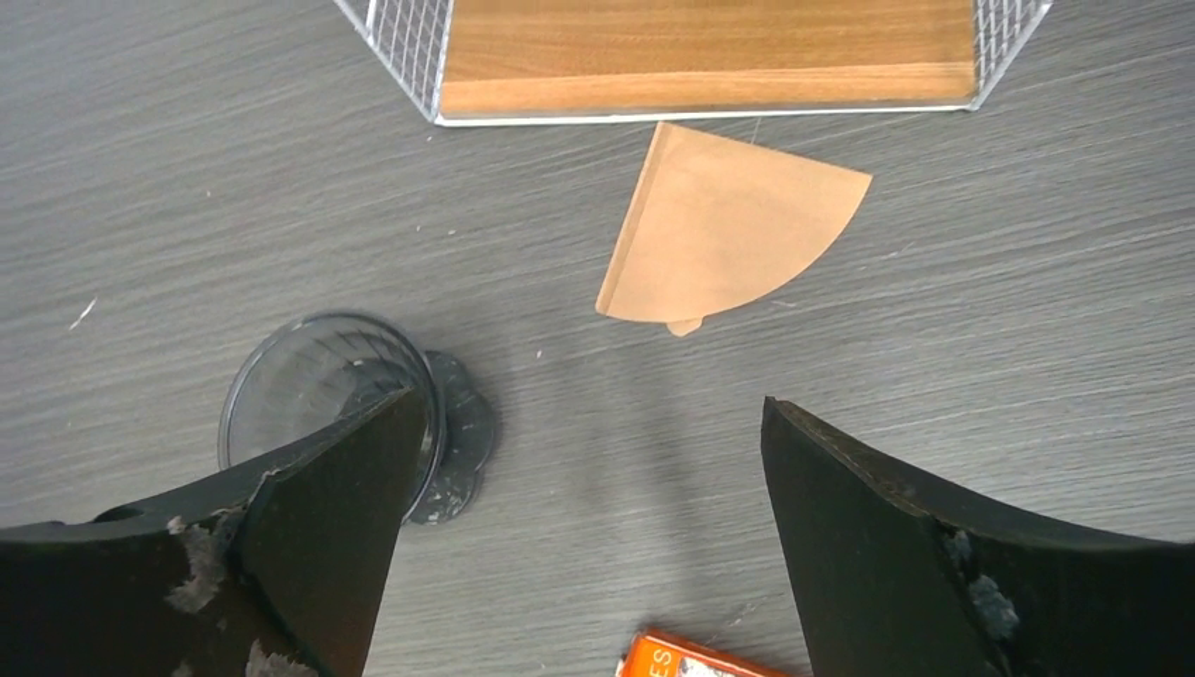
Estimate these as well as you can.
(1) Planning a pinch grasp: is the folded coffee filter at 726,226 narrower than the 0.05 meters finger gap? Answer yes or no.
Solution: No
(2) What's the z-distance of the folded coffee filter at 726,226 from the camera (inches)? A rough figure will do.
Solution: Approx. 13 inches
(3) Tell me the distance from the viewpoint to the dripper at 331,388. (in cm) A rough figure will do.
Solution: Approx. 30 centimeters
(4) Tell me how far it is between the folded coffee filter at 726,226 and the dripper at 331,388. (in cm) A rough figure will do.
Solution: Approx. 22 centimeters
